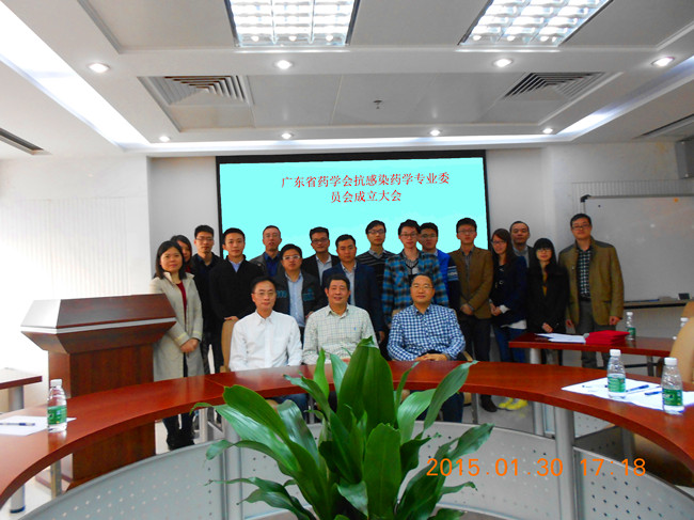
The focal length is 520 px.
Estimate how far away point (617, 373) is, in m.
1.83
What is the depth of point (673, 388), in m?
1.65
